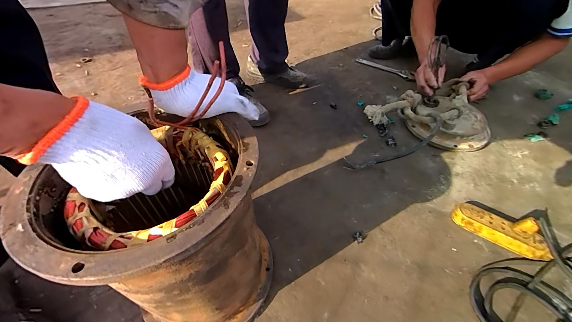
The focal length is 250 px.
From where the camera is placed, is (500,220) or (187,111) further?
(500,220)

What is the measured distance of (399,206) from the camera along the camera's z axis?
64.6cm

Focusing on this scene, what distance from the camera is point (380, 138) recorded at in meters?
0.836

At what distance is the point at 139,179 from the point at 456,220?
670mm

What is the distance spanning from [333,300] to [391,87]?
91.5cm

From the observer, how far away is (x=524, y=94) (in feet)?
3.431

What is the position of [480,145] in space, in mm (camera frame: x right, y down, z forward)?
(601, -48, 777)

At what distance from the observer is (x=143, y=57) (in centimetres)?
30.7

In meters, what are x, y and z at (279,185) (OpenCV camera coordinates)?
(-0.017, 0.067, 0.678)

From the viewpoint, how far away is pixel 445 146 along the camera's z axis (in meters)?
0.789

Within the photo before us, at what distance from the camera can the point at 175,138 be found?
365 millimetres

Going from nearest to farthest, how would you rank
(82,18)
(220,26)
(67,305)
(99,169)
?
(99,169), (67,305), (220,26), (82,18)

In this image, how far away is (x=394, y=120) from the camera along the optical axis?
36.05 inches

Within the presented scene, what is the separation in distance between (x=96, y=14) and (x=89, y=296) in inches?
76.64

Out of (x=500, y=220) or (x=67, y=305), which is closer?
(x=67, y=305)

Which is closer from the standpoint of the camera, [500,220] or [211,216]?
[211,216]

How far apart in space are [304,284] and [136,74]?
1216 mm

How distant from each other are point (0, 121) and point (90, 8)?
6.930 ft

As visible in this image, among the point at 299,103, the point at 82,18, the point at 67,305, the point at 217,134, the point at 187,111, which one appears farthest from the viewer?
the point at 82,18

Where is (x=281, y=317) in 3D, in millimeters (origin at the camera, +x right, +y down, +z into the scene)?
(-8, 287, 460)

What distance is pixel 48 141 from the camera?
22.2 centimetres

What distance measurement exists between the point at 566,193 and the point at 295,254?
75.5 cm

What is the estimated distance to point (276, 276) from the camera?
20.17 inches
